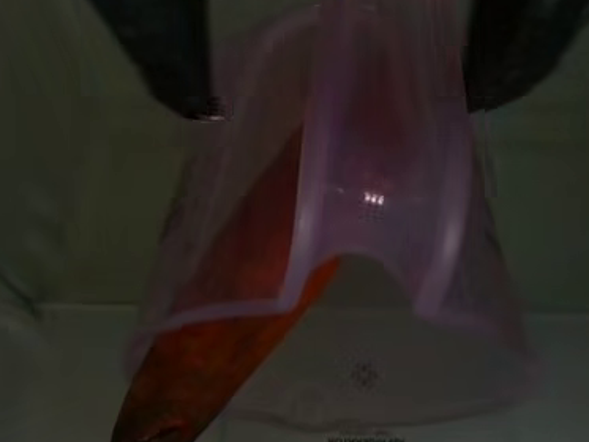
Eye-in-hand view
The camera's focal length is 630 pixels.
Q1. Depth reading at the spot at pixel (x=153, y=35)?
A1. Maybe 3.2 inches.

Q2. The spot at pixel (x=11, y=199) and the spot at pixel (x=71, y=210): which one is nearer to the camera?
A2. The spot at pixel (x=11, y=199), I think.

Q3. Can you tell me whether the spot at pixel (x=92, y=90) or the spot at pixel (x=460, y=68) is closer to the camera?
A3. The spot at pixel (x=460, y=68) sits closer.

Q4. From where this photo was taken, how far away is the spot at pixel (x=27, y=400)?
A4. Roughly 15.6 inches.

